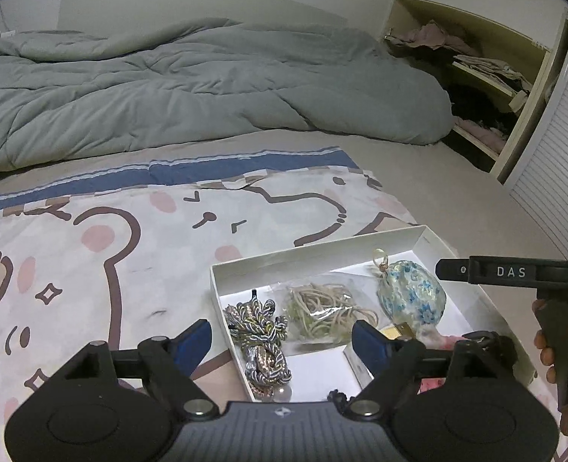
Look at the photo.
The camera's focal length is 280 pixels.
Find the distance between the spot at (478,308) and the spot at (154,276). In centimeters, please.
41.0
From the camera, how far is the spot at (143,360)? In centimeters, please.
7.8
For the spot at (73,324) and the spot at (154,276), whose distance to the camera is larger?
spot at (154,276)
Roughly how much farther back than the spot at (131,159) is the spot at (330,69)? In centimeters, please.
36.7
